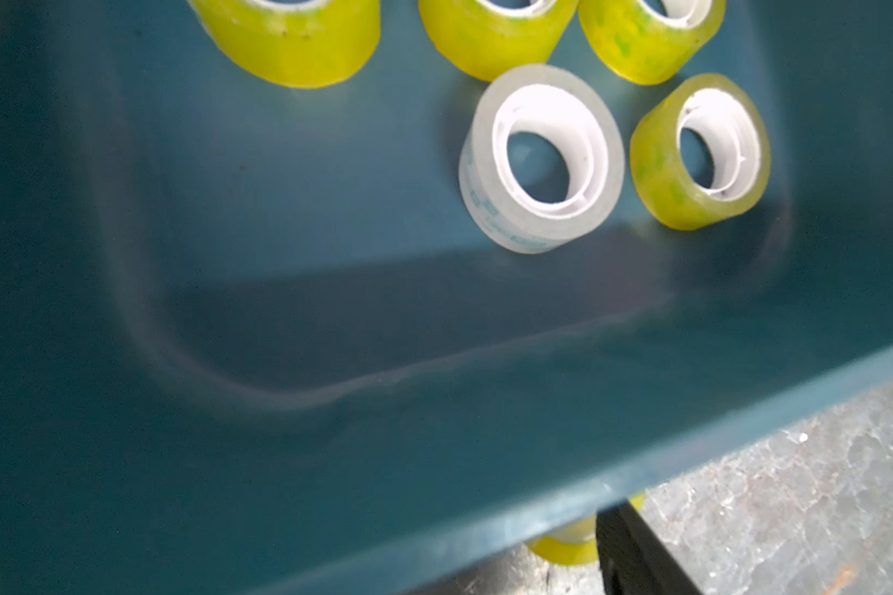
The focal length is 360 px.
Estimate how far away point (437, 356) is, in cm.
10.5
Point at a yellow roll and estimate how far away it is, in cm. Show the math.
Position in the image: (485, 37)
Opposite edges: (431, 40), (558, 40)
Apparent size = 558 - 431 = 127 px
True size ≈ 3.9 cm
Distance = focal length * true size / apparent size = 360 * 3.9 / 127 = 11.1 cm
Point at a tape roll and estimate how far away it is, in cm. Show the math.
Position in the image: (539, 100)
Opposite edges: (467, 136), (621, 188)
Apparent size = sqrt((621 - 467)^2 + (188 - 136)^2) = 163 px
True size ≈ 4.8 cm
Distance = focal length * true size / apparent size = 360 * 4.8 / 163 = 10.6 cm
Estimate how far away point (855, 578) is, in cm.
15.1
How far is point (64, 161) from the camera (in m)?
0.081
